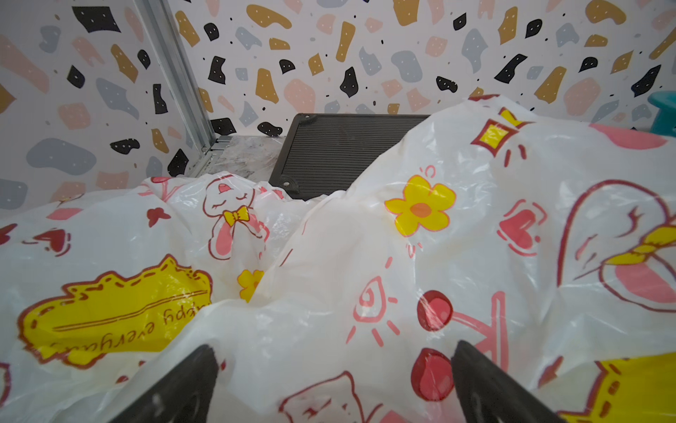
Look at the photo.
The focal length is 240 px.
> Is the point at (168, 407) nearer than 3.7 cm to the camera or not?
no
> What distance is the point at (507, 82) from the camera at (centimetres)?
I'd estimate 39.7 cm.
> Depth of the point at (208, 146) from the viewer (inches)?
The depth is 18.1 in.
